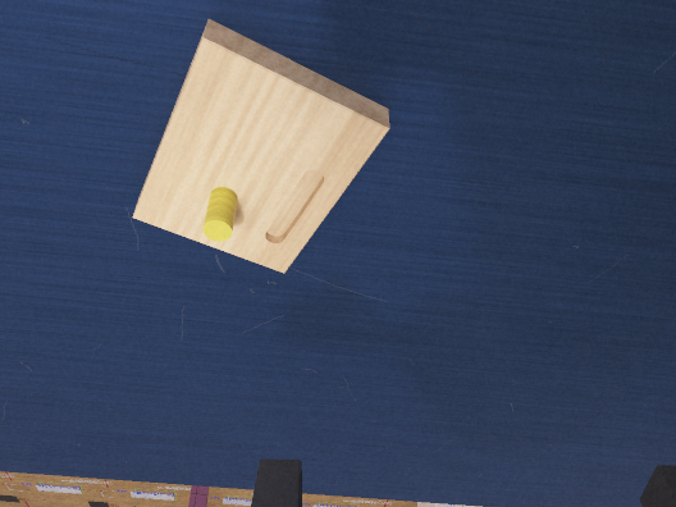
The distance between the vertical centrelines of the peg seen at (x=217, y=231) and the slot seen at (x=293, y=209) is 2 cm.
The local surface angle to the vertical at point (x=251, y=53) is 1°.
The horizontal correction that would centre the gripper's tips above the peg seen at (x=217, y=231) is 7 cm.
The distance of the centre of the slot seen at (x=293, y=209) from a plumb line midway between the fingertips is 5 cm.
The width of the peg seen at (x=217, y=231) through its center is 1 cm.
